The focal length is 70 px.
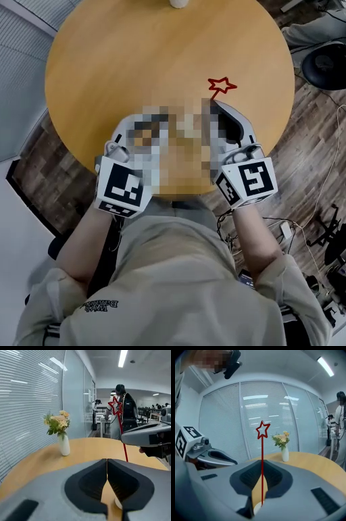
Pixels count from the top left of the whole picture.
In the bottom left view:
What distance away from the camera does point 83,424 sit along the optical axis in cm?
216.9

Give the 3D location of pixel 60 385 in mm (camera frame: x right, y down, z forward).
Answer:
(-420, -733, 976)

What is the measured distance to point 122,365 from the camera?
175.1cm

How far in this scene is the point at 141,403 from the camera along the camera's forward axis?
3242 mm

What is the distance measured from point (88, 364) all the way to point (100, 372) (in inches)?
53.64

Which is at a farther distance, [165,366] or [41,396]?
[165,366]

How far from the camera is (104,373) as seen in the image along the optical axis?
2.712 metres

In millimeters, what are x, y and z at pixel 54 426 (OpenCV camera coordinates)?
(-184, -49, 441)

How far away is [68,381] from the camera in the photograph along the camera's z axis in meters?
1.133

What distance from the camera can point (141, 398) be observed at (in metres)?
3.080

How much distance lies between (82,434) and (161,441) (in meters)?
2.053

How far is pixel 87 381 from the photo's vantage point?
2.083 meters

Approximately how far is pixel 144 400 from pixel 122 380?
1.909 meters

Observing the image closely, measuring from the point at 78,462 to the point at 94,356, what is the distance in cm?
340.5

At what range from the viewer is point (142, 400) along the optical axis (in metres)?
3.129

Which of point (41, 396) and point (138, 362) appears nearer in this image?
point (41, 396)

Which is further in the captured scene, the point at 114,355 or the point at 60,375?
the point at 114,355
